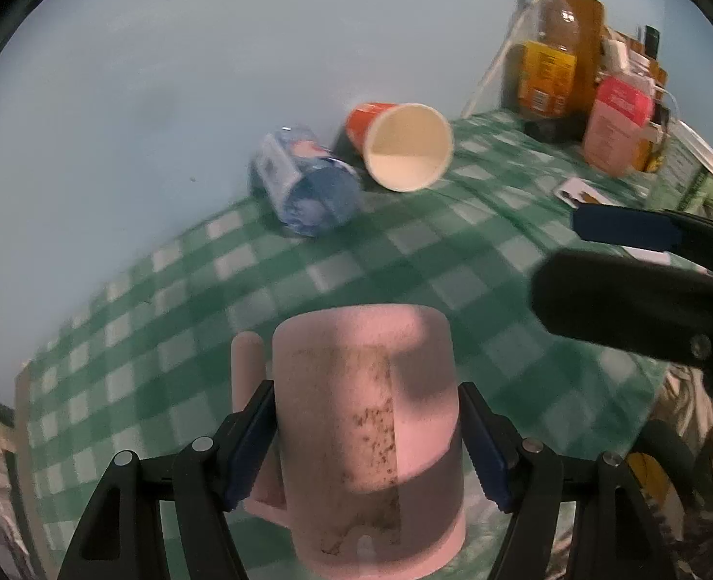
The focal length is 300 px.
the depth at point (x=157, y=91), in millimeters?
173 mm.
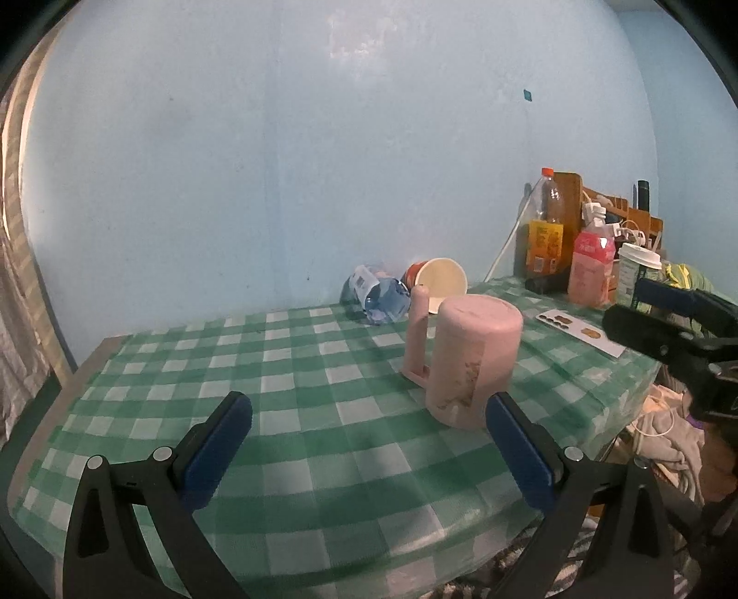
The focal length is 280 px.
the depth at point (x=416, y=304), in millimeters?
257 mm.
